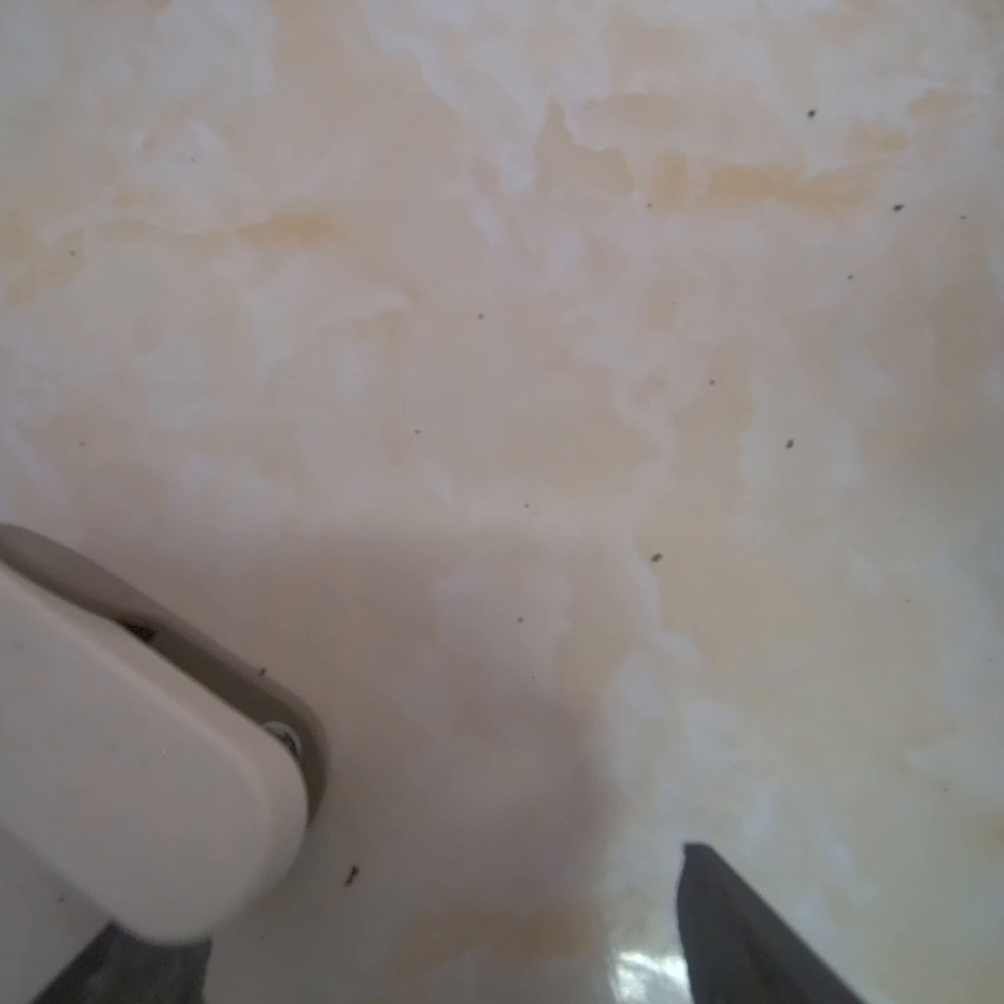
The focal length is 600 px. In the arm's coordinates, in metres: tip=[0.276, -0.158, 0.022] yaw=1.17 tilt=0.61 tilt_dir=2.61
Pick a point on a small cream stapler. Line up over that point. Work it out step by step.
Small cream stapler: pixel (89, 735)
Spot straight below the gripper: (428, 847)
Gap right in the image: about -0.045 m
Gap up in the image: about 0.024 m
Image right, in the arm's axes = (cos(yaw), sin(yaw)) = (cos(1.17), sin(1.17)) = (0.390, 0.921)
Image up, in the arm's axes = (-sin(yaw), cos(yaw)) = (-0.921, 0.390)
Move = gap right * image right + gap up * image up = -0.045 * (0.390, 0.921) + 0.024 * (-0.921, 0.390) = (-0.040, -0.032) m
Goal = tip + move = (0.276, -0.158) + (-0.040, -0.032) = (0.236, -0.190) m
Length of the move = sqrt((-0.040)^2 + (-0.032)^2) = 0.051 m
Already lined up (within 0.02 m)? 0.051 >= 0.02, so no
